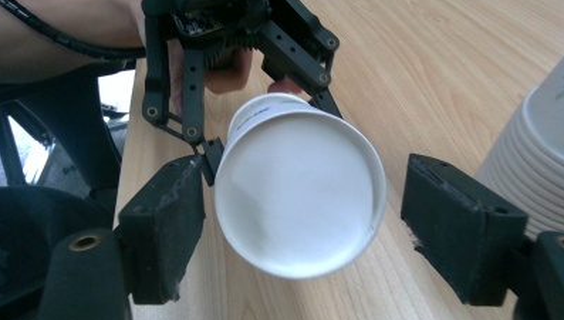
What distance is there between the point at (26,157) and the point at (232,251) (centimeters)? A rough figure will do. About 134 centimeters apart.
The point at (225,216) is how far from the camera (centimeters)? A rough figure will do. That's 9 centimeters.
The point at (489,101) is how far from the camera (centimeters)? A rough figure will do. 30 centimeters.
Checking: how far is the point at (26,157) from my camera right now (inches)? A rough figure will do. The depth is 46 inches.
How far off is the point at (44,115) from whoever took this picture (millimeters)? Close to 406 millimeters.
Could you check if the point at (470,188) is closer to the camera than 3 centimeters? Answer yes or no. No.
